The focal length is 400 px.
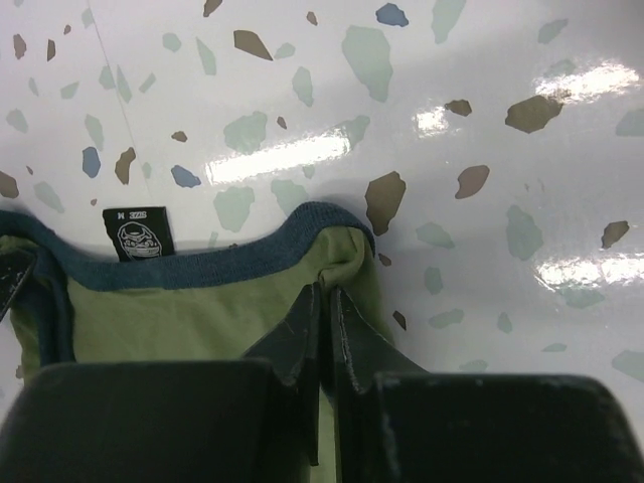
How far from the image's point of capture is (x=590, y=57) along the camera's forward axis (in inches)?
4.61

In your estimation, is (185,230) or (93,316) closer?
(185,230)

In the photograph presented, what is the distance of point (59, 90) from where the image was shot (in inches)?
7.42

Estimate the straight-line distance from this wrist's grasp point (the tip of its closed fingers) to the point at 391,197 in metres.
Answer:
0.044

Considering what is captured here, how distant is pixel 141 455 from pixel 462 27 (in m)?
0.141

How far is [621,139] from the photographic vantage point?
12.1cm

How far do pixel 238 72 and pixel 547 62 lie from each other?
4.32 inches

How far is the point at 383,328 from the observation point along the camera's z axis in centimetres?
16.2

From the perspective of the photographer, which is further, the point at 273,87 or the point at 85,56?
the point at 85,56

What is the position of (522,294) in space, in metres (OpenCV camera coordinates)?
(0.071, 0.017, 0.145)

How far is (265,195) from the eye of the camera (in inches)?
6.62

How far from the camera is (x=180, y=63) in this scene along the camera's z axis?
163 millimetres

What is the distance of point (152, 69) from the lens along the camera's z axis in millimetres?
168

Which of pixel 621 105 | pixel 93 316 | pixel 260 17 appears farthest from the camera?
pixel 93 316

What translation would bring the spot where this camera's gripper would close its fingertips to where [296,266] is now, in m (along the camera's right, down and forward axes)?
(-0.013, -0.010, 0.016)

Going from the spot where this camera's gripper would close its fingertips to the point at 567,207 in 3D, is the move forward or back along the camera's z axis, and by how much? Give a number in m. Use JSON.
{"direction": "back", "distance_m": 0.018}

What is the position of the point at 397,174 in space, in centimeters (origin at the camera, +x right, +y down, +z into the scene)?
(2.5, -2.7, 14.7)

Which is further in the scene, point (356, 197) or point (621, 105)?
point (356, 197)

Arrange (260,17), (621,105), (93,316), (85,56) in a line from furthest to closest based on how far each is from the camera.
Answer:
(93,316), (85,56), (260,17), (621,105)

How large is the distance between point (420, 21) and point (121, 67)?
13.0cm

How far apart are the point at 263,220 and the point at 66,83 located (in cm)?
11.8

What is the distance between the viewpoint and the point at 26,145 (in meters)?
0.207

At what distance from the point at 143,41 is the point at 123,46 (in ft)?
0.037

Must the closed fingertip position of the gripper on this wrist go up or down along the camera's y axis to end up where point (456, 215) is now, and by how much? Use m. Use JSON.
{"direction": "up", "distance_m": 0.030}

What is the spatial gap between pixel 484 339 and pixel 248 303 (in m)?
0.102

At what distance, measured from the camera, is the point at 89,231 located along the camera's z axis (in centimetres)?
21.1

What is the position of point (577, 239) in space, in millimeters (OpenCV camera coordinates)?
(84, -3, 133)
